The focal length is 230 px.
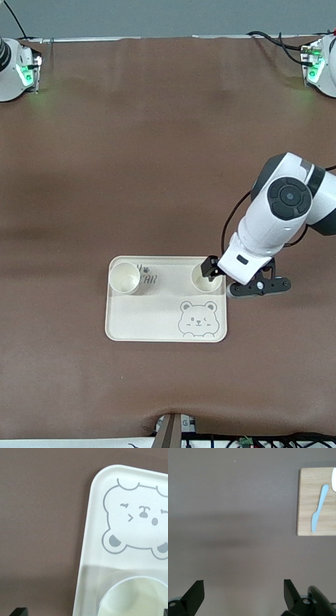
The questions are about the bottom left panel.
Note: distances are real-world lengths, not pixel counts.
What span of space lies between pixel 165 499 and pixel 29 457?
16.7cm

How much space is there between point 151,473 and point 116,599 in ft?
0.509

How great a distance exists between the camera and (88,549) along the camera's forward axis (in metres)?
0.270

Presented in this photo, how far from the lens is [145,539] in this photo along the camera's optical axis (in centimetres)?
27.4

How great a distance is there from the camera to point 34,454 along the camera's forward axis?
26.9 centimetres

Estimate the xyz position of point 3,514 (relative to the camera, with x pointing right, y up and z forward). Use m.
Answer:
(-0.090, 0.020, 0.269)

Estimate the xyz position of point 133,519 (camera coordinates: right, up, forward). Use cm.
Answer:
(6.0, 1.5, 27.2)

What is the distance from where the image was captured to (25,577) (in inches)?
10.69

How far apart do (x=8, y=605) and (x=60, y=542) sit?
0.092 metres

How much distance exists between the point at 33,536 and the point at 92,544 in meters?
0.068

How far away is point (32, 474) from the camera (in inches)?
10.62

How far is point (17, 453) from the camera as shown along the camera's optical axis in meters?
0.269

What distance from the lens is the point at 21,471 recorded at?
26.9 cm

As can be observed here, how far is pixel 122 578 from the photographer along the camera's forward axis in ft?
0.797

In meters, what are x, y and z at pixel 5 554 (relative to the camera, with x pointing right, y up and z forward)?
(-0.088, -0.025, 0.270)

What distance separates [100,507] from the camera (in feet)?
0.884

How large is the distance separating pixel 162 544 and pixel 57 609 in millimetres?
149

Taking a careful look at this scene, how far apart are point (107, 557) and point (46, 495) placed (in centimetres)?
10.1
